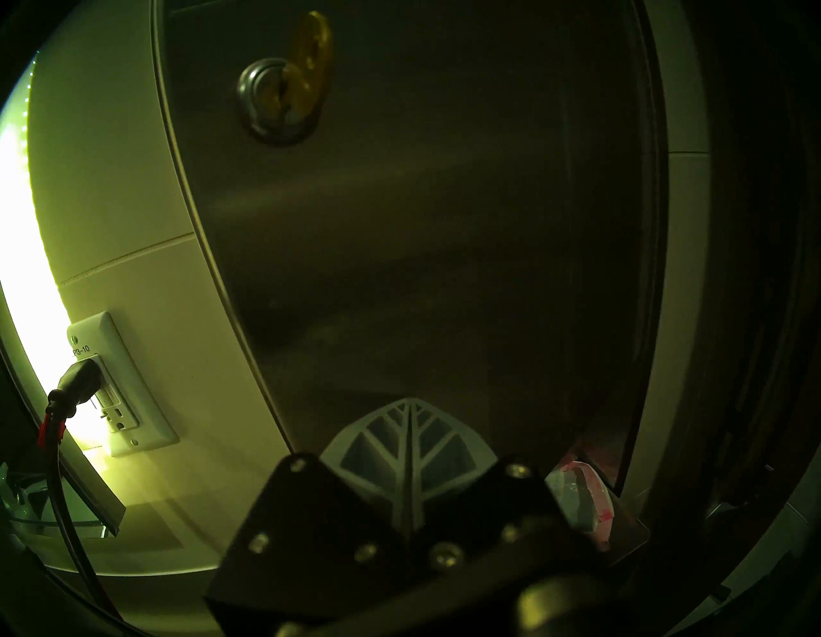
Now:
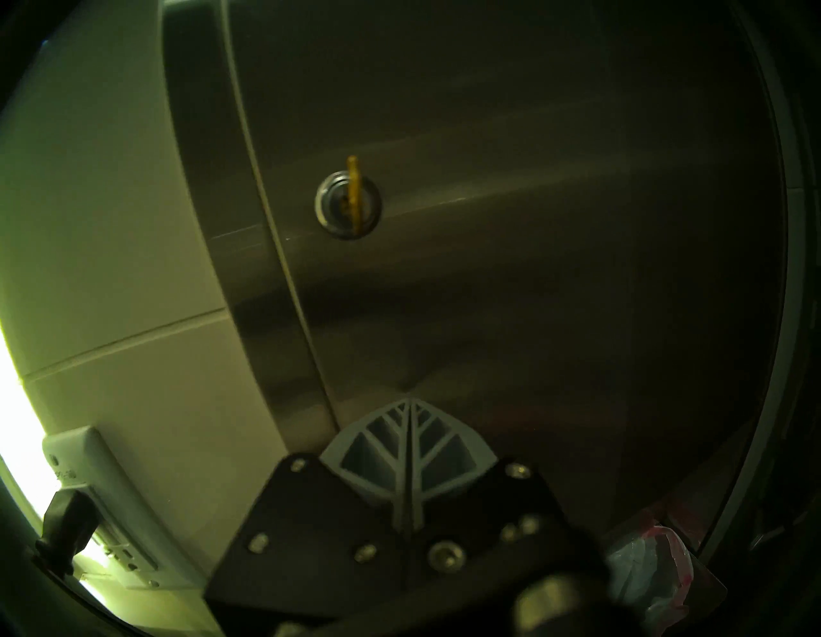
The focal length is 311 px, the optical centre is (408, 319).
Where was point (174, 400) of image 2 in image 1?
[163, 296]
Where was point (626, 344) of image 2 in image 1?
[472, 269]
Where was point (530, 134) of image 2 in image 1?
[382, 124]
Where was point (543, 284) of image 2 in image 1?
[398, 223]
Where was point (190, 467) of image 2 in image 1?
[171, 344]
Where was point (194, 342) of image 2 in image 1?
[177, 257]
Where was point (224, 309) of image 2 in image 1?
[193, 232]
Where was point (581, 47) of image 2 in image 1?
[426, 59]
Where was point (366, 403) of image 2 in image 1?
[283, 297]
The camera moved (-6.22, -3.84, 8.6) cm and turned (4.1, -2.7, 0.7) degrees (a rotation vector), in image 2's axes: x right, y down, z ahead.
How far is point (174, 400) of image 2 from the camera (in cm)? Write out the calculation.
Match in image 1: (163, 296)
Lens distortion: too large to triangulate
Depth ~ 13.3 cm
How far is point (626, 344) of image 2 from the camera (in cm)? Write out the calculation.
Match in image 1: (472, 269)
Lens distortion: too large to triangulate
Depth ~ 17.0 cm
